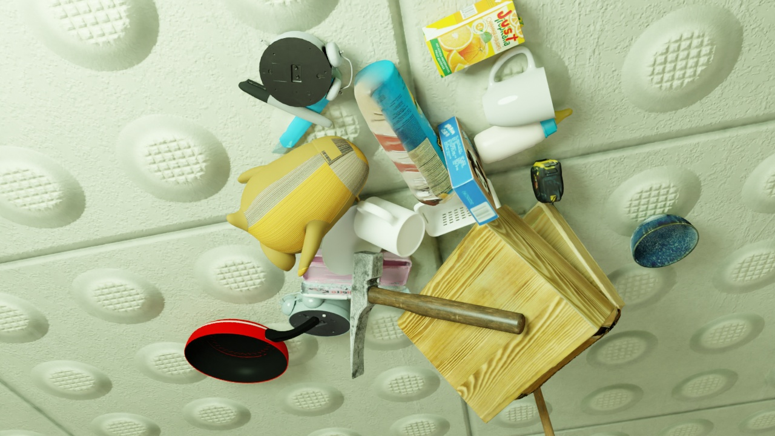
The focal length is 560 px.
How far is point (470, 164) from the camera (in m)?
0.79
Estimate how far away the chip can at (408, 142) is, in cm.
80.7
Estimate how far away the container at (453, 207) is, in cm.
91.2
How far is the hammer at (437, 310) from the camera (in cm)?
88.0
